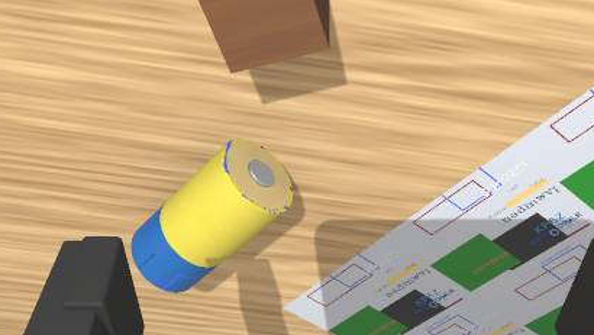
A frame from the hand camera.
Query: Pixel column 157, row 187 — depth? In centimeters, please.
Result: Around 21.6cm
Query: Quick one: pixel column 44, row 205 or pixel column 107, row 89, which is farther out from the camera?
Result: Pixel column 44, row 205
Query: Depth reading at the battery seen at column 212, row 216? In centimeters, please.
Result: Around 18.9cm
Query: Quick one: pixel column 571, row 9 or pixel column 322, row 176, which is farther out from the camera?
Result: Pixel column 322, row 176
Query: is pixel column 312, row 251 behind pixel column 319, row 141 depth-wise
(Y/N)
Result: Y
